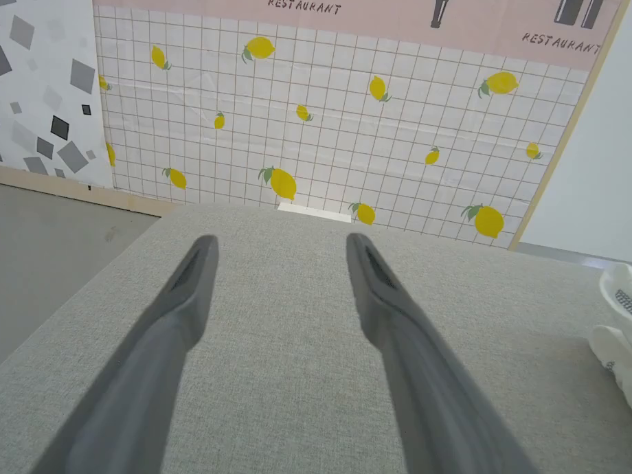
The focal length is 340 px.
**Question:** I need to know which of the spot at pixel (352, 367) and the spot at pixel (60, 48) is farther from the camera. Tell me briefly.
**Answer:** The more distant is the spot at pixel (60, 48).

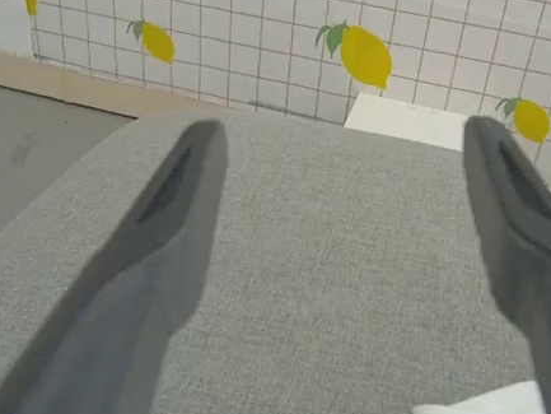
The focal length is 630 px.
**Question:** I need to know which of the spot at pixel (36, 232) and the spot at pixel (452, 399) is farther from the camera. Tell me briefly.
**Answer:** The more distant is the spot at pixel (36, 232).

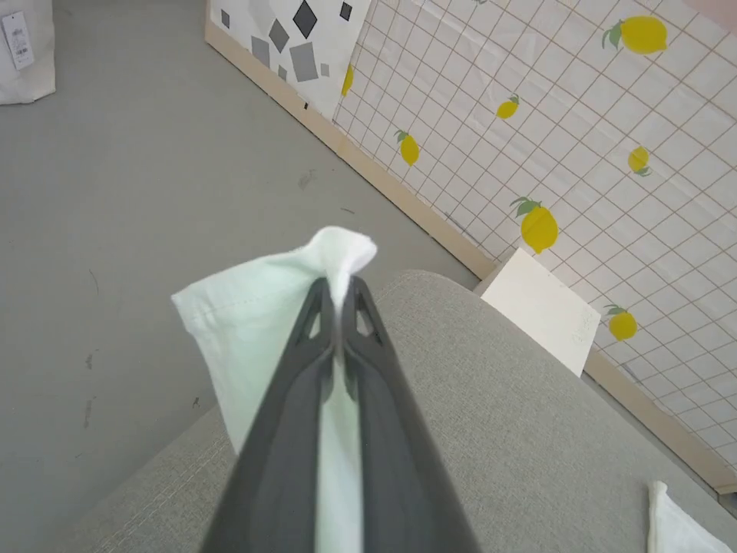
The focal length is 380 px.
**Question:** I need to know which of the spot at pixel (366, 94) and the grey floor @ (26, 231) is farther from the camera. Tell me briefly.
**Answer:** The more distant is the spot at pixel (366, 94).

